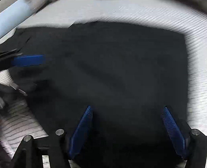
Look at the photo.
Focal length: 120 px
- As seen in the photo, which lies farther from the camera: pixel (190, 21) or pixel (56, 10)?
- Pixel (56, 10)
- How far back from the lens is pixel (126, 5)?
- 41.6cm
- Need depth of pixel (204, 21) from the camera.
- 28.3cm
- Looking from the camera, how much further away is pixel (188, 11) than pixel (182, 32)?
- 7.8cm
- Tell me how far into the scene pixel (205, 130) sits, measured from the camera.
- 12.0cm
- Could you tell me how far apart pixel (182, 32) and pixel (126, 5) really are?
- 27.2cm
- Give the 3D distance separating pixel (188, 11) and pixel (56, 10).
- 65.2cm
